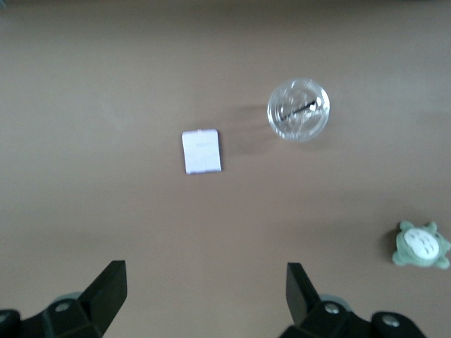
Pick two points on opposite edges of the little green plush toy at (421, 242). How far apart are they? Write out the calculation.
Physical span ≈ 7.9 cm
Endpoints: (420, 266), (423, 226)
Apparent span = √((423 − 420)² + (266 − 226)²) = 40 px
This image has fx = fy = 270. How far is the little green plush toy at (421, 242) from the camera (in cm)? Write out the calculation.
Distance = focal length × physical span / apparent span = 270 × 7.9 / 40 = 53.3 cm
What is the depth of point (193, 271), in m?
0.615
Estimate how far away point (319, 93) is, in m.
0.429
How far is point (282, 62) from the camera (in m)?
0.560
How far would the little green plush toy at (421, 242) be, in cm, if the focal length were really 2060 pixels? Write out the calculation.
Distance = focal length × physical span / apparent span = 2060 × 7.9 / 40 = 406.9 cm
